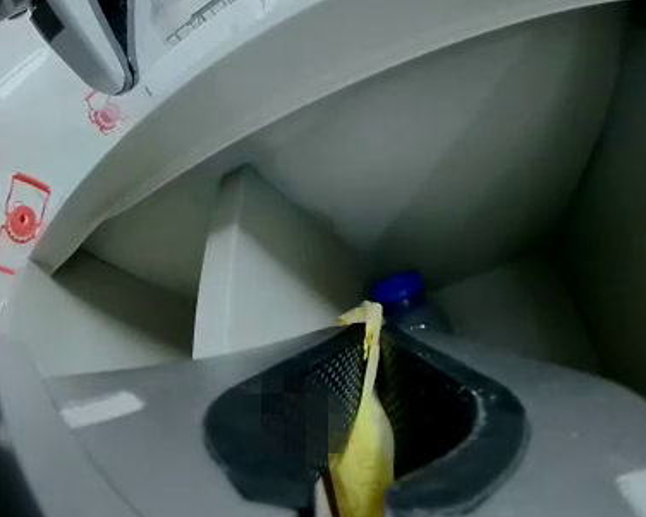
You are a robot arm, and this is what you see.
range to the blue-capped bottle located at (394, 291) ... 20.1 cm.
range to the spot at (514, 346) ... 29.3 cm.
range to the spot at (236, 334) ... 10.0 cm.
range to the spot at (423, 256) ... 25.7 cm.
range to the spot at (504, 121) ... 10.9 cm.
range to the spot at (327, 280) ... 17.9 cm.
